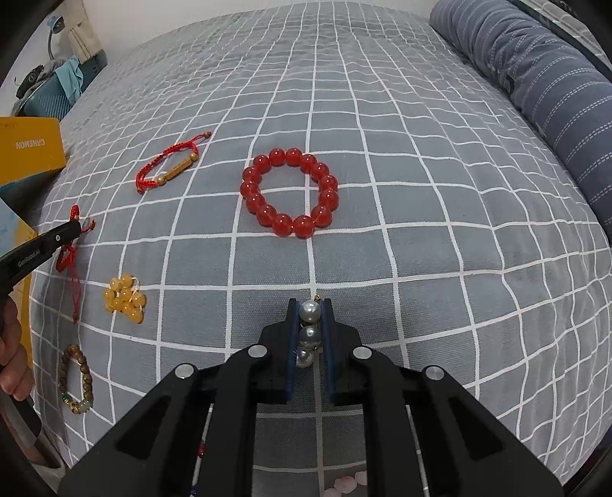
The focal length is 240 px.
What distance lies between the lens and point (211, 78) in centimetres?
30.5

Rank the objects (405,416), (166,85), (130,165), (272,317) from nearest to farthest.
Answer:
(405,416) → (272,317) → (130,165) → (166,85)

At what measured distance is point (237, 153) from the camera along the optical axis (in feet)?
0.623

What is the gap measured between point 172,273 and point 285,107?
20.8cm

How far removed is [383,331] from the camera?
0.121 meters

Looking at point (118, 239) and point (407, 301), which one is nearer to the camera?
point (407, 301)

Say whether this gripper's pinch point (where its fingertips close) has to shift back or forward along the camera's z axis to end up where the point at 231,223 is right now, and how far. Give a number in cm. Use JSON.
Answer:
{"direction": "forward", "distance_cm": 2.5}

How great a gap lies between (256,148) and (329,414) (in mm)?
206

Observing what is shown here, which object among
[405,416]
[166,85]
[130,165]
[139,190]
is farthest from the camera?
[166,85]

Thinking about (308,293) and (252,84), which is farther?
(252,84)

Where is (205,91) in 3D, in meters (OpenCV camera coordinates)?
(-0.165, -0.243, 0.277)

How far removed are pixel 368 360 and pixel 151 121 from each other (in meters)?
0.385

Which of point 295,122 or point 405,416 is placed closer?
point 405,416

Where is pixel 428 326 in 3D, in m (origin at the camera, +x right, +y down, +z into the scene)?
(0.068, 0.045, 0.120)

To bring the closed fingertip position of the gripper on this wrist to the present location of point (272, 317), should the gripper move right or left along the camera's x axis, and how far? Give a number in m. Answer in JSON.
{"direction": "left", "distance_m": 0.023}

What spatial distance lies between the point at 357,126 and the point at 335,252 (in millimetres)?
139

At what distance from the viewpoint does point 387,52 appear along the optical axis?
354 millimetres

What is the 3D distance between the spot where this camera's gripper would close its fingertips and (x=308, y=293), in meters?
0.012

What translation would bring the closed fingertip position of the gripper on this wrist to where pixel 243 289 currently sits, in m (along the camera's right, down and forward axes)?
(-0.042, -0.012, 0.004)

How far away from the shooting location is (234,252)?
5.68 inches

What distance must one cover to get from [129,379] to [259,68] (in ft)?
1.480

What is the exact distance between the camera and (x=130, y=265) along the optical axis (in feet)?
0.457

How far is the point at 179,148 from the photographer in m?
0.197

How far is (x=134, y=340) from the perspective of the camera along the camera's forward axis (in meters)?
0.116

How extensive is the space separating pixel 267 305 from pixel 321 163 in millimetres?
108

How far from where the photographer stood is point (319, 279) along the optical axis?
136mm

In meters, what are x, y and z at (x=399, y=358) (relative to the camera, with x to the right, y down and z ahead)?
(0.049, 0.060, 0.114)
